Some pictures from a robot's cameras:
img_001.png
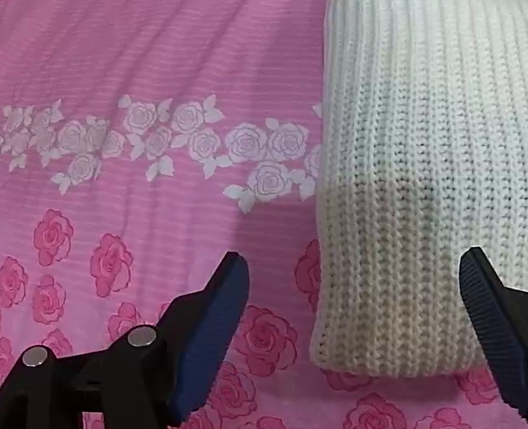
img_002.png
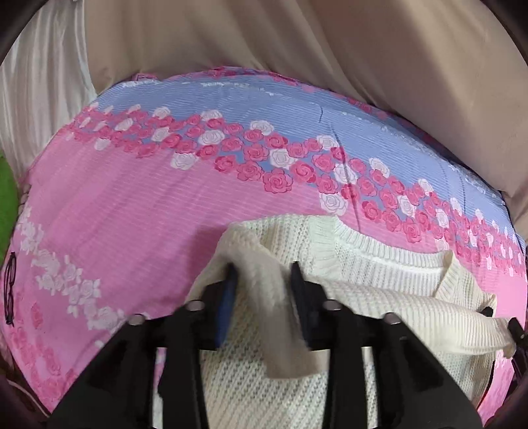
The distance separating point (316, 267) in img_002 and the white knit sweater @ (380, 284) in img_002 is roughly 75 mm.
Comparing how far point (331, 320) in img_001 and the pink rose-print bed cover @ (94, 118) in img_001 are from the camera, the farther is the pink rose-print bed cover @ (94, 118) in img_001.
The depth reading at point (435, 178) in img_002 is 284 mm.
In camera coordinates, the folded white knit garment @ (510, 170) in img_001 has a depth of 140 mm.
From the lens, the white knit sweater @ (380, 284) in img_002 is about 175 mm away.
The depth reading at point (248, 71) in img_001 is 262 mm.
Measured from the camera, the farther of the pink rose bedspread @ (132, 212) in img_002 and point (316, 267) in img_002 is the pink rose bedspread @ (132, 212) in img_002.
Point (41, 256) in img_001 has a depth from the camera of 249 mm.
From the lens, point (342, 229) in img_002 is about 206 mm away.
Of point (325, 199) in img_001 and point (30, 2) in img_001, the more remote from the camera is point (30, 2) in img_001.
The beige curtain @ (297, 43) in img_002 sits 318 mm from the camera.
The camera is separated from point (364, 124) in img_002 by 336 mm.
